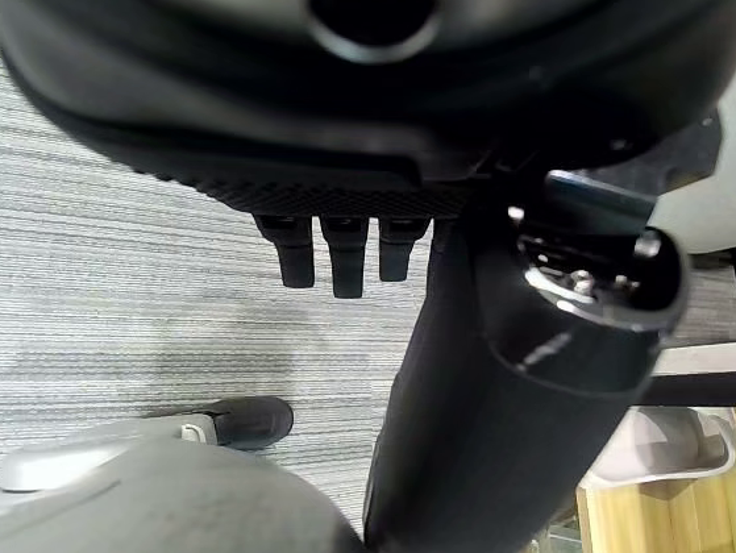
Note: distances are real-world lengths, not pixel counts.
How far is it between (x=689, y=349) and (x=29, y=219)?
2.525 feet

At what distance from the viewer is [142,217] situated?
545mm

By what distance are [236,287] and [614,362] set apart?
0.557 metres

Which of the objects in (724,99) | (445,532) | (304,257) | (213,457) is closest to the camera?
(445,532)

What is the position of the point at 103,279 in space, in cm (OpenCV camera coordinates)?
(-33.8, 0.5, 52.3)

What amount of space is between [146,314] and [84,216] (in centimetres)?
14.7

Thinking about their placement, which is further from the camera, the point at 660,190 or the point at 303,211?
the point at 303,211

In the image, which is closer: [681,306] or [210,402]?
[681,306]

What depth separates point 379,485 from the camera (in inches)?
3.16

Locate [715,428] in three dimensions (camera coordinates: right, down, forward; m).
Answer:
(0.349, 0.153, 0.382)

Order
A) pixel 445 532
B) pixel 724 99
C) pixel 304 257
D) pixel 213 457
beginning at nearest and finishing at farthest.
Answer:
pixel 445 532, pixel 304 257, pixel 213 457, pixel 724 99

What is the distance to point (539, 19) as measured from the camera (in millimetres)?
43

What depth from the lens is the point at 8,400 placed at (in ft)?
1.569

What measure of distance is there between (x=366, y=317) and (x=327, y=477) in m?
0.233

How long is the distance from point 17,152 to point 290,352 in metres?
0.426

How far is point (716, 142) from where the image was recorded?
0.201 feet

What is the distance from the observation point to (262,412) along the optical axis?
521mm

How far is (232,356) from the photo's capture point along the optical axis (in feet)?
1.793

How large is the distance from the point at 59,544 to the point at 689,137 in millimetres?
185

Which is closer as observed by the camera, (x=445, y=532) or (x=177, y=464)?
(x=445, y=532)

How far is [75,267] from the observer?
517mm

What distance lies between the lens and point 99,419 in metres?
0.499

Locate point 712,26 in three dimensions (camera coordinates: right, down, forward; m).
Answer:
(0.039, -0.029, 0.045)
